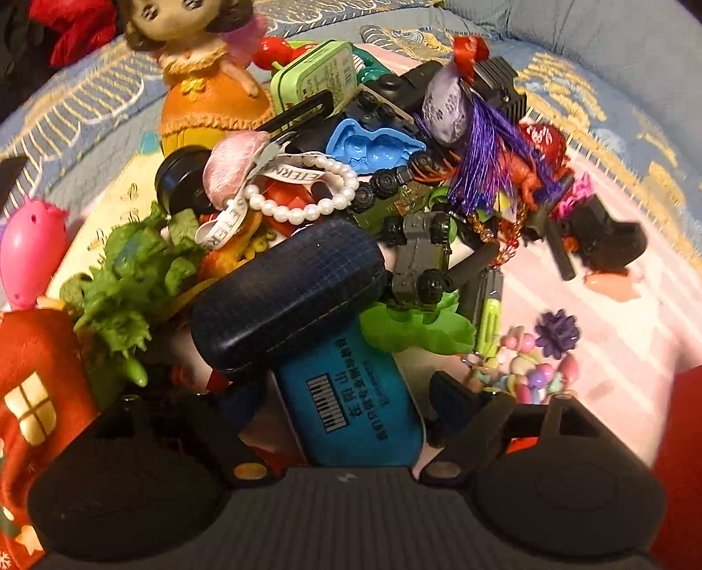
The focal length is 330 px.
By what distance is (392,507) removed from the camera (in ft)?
0.165

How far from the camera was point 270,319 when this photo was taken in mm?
113

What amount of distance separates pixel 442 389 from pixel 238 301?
0.087 m

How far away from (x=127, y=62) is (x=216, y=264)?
0.406m

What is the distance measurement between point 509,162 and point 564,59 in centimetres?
63.5

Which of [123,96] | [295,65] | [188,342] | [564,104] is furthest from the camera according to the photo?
[564,104]

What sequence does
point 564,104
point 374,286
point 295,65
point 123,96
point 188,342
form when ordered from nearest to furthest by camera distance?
1. point 374,286
2. point 188,342
3. point 295,65
4. point 123,96
5. point 564,104

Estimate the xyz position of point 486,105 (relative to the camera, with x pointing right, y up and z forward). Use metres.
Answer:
(0.077, 0.105, 0.144)

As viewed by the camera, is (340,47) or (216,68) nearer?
(216,68)

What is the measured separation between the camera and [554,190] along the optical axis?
14.7 centimetres

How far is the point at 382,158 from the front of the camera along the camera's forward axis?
20.2 centimetres

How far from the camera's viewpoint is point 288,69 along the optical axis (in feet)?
0.592

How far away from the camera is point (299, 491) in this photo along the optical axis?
0.055 m

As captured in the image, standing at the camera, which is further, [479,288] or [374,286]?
[479,288]

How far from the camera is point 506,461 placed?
0.058 meters

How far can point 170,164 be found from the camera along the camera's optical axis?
0.512 feet

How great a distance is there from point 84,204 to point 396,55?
372 mm

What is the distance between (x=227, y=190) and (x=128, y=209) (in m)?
0.105

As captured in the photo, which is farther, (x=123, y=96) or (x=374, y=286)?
(x=123, y=96)

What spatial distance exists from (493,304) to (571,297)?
75 mm

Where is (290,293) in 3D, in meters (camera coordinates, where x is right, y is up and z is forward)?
(-0.020, 0.001, 0.117)

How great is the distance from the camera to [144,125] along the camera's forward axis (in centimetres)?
24.4

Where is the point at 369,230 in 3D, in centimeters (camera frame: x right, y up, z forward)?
(1.2, 3.5, 17.0)
